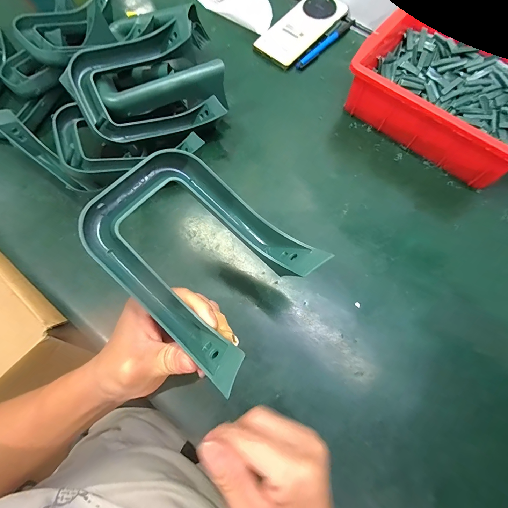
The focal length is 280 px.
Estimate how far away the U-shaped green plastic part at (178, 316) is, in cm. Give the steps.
Edge pixels: (78, 231), (244, 354)
Actual span parallel to the image plane ~ 16.5 cm
Span in the image = sqrt((244 - 78)**2 + (354 - 231)**2) = 207 px
Depth = focal length * actual span / span in the image = 280 * 16.5 / 207 = 22.3 cm
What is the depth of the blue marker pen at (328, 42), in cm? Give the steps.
Edge pixels: (296, 69), (353, 20)
Actual span parallel to the image plane ~ 12.3 cm
Span in the image = sqrt((353 - 296)**2 + (69 - 20)**2) = 75 px
Depth = focal length * actual span / span in the image = 280 * 12.3 / 75 = 45.9 cm
